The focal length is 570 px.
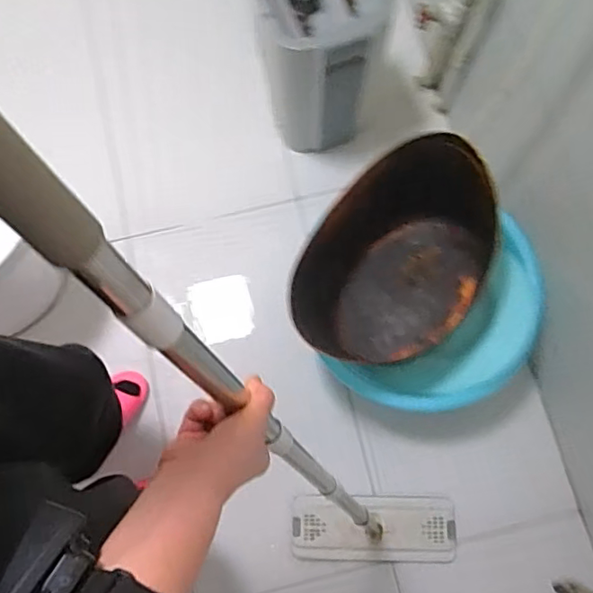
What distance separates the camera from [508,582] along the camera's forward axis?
3.692 ft

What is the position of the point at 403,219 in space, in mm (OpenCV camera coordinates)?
(225, -161, 1185)

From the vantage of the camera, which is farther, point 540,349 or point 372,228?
point 372,228

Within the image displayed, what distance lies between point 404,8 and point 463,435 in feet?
2.99

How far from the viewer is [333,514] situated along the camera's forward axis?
1.15 metres

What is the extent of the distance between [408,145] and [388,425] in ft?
1.94

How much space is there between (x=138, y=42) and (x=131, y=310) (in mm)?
1381

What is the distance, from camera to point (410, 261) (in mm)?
1160

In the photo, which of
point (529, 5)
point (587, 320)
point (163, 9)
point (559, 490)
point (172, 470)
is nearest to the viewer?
point (172, 470)

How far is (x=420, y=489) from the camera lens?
117.7 centimetres

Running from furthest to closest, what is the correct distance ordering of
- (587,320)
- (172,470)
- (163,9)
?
1. (163,9)
2. (587,320)
3. (172,470)

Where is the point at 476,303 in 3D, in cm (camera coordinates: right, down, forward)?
(34.4, 1.3, 108.1)

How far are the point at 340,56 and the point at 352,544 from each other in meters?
0.93

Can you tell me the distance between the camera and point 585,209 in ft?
3.32

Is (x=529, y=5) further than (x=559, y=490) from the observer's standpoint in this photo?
No

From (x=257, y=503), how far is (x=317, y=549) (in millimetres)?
149

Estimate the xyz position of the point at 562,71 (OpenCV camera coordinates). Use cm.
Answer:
(36.1, -30.6, 77.0)

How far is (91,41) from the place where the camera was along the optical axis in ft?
4.87

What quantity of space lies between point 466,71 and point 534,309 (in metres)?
0.51

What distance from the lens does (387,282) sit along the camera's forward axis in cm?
116.3

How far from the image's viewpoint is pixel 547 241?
3.493 ft

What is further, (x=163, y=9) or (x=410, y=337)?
(x=163, y=9)

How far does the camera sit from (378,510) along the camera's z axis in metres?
1.13
